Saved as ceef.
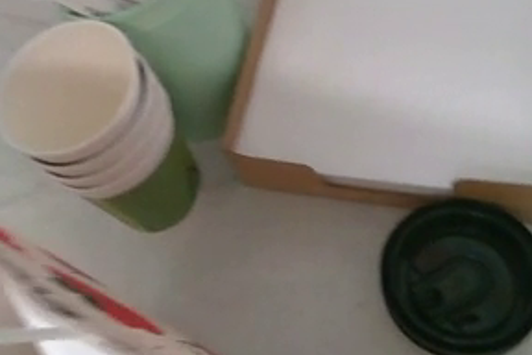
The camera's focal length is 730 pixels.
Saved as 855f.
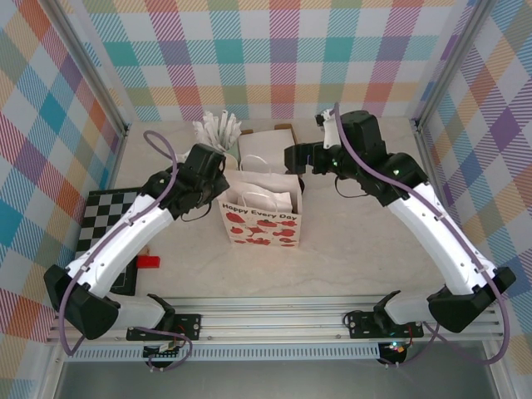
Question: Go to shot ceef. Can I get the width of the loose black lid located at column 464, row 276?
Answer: 9.0 centimeters.

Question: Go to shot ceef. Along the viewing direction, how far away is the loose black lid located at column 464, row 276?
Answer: 41.7 centimeters.

